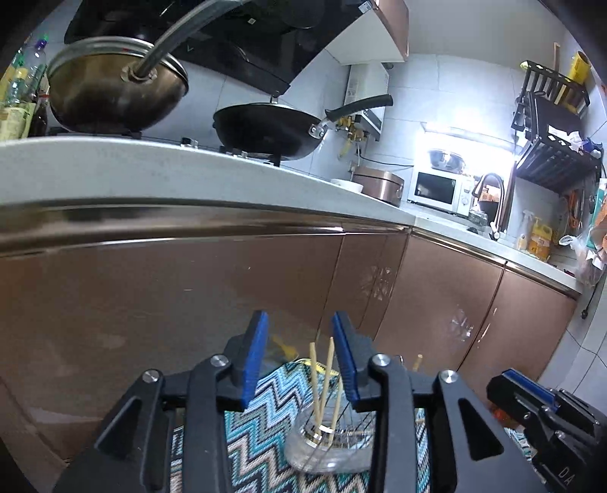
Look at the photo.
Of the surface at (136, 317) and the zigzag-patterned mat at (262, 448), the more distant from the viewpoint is the zigzag-patterned mat at (262, 448).
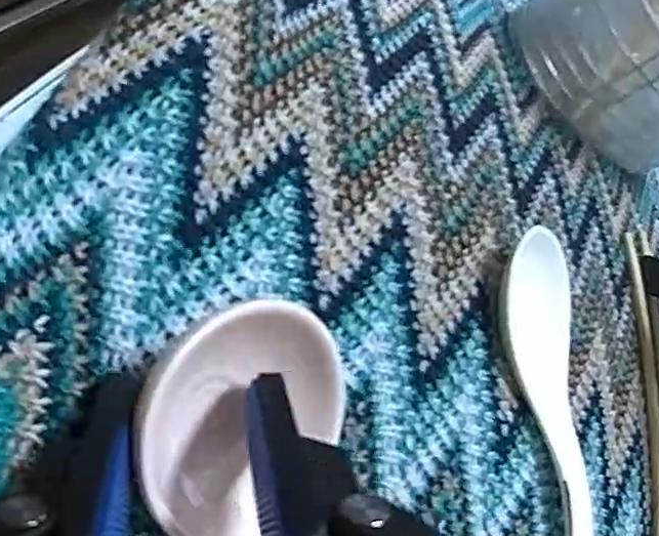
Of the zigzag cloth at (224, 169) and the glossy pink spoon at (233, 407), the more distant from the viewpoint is the zigzag cloth.
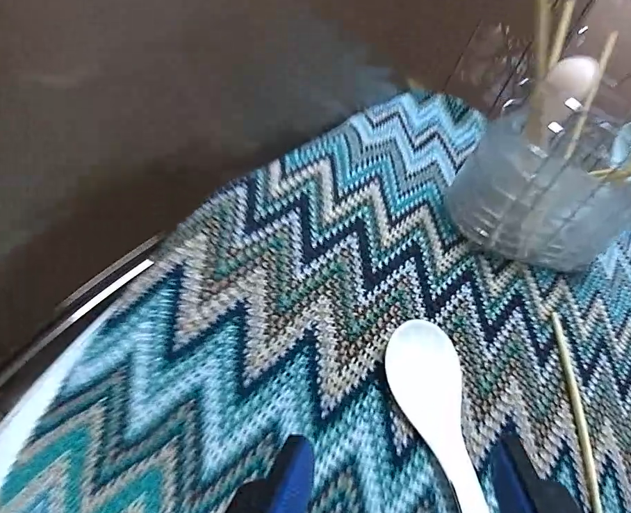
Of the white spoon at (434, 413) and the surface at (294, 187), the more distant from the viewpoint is the surface at (294, 187).
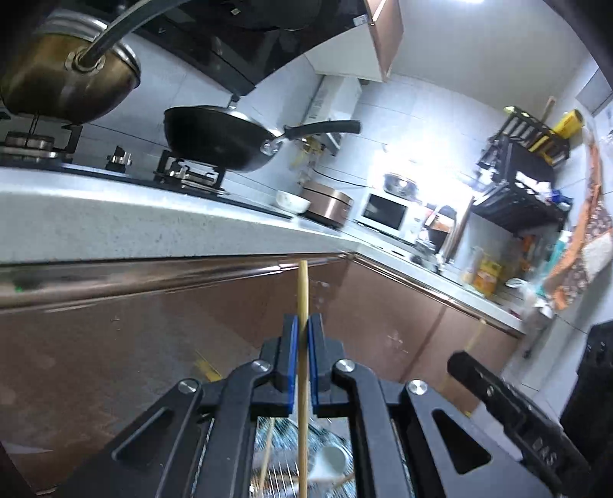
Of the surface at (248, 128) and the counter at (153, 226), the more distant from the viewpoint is the surface at (248, 128).
